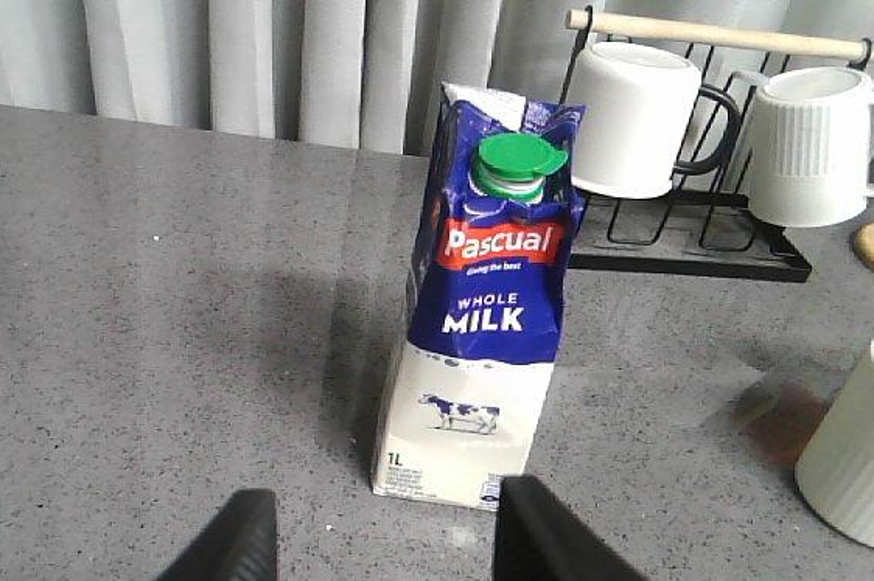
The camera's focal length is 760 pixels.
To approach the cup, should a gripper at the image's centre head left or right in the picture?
right
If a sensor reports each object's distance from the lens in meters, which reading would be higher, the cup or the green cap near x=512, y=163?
the cup
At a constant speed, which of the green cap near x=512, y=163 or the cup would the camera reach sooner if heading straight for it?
the green cap
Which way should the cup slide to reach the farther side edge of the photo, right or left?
left
